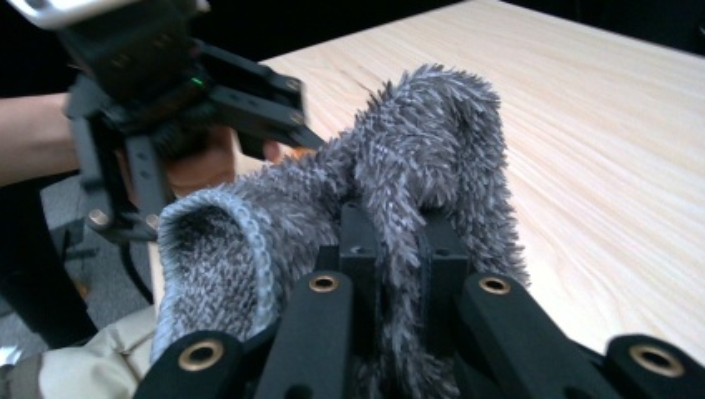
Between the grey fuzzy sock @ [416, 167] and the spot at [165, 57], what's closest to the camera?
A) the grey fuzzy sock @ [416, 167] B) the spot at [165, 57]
A
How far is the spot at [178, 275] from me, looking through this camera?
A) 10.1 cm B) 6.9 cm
A
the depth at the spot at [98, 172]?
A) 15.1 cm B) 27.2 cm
A
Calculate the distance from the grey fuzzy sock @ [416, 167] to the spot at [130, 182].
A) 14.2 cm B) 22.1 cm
A
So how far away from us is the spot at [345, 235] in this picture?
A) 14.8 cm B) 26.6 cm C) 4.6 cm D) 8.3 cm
D
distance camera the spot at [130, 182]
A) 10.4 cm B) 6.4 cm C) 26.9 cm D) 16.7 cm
D
